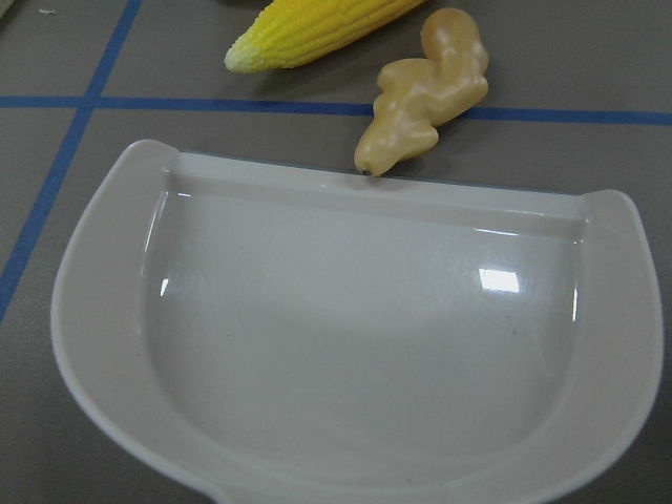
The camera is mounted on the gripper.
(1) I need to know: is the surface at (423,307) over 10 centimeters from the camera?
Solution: yes
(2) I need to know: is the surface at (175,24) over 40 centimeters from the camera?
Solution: no
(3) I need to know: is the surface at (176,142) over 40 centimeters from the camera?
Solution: no
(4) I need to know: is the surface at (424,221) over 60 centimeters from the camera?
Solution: no
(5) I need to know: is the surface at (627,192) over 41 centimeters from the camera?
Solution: no
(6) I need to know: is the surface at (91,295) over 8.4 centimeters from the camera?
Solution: yes
